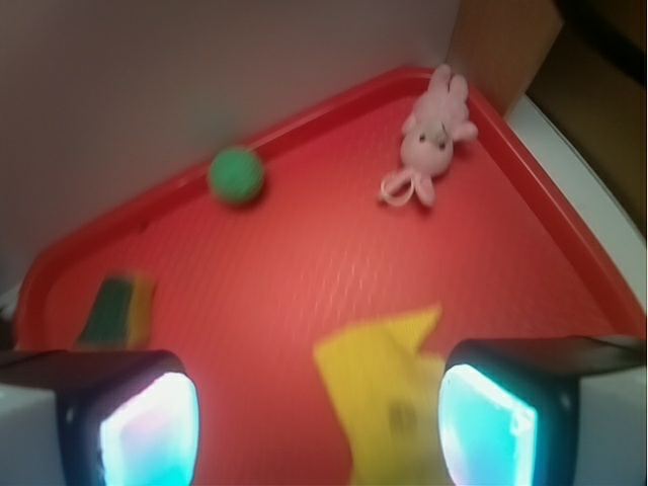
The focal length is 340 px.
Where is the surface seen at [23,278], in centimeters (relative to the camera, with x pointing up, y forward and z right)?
(-2.7, 27.4, -25.0)

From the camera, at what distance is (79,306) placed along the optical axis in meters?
0.262

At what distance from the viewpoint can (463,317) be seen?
0.219 m

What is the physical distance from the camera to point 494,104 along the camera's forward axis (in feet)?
0.839

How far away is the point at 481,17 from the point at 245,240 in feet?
0.772

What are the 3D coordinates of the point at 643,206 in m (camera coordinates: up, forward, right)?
(0.030, 0.215, 0.243)

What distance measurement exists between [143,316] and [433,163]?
9.32 inches

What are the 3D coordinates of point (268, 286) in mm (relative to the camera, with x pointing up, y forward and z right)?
(-28, 243, -28)

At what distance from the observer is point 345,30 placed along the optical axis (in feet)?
0.748

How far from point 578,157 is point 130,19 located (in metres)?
0.325

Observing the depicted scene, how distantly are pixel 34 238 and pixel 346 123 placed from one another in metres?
0.270

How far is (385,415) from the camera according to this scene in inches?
7.42

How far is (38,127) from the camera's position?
0.191m

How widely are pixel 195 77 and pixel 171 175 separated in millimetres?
85

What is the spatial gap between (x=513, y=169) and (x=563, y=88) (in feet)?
0.254

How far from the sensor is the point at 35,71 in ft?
0.543

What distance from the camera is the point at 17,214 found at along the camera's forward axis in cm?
23.1

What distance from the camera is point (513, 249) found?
0.746 feet
